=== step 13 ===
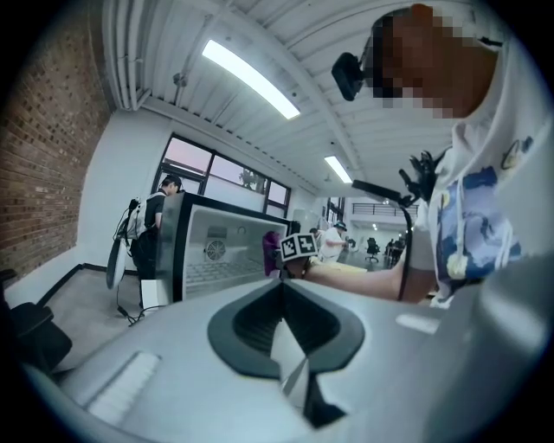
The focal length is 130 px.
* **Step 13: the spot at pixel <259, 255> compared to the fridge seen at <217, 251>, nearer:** The fridge seen at <217, 251>.
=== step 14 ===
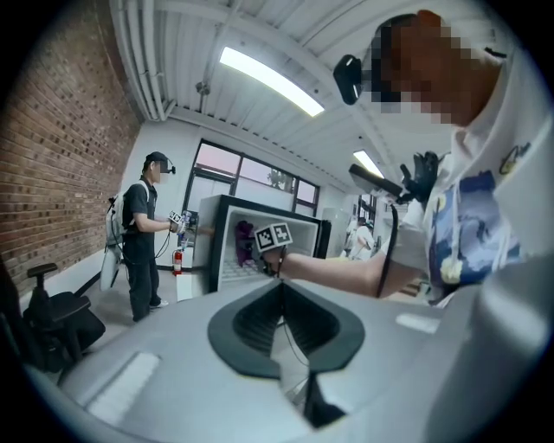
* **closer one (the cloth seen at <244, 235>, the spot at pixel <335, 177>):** The cloth seen at <244, 235>.
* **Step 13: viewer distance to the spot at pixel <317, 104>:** 109 cm.
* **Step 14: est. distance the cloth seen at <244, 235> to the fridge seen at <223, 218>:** 20 cm.
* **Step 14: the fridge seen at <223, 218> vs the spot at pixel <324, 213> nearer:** The fridge seen at <223, 218>.
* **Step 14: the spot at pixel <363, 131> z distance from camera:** 153 cm.
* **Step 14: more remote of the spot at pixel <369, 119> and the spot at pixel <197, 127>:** The spot at pixel <197, 127>.
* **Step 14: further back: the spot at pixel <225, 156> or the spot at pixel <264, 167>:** The spot at pixel <264, 167>.
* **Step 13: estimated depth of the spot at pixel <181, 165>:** 193 cm.
